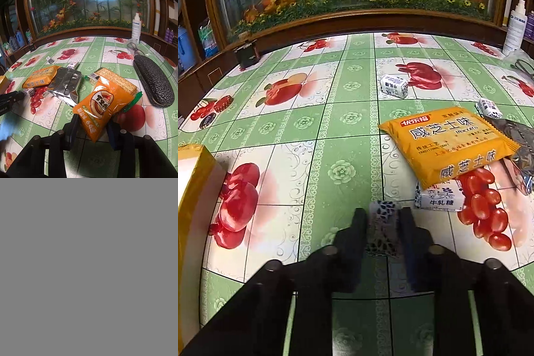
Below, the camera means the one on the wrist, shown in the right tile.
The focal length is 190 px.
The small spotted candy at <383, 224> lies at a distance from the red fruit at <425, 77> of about 21.7 cm.
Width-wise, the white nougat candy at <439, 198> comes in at 1.8 cm.
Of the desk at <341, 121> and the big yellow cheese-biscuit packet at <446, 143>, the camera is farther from the desk.
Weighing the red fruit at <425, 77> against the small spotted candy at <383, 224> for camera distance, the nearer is the small spotted candy.
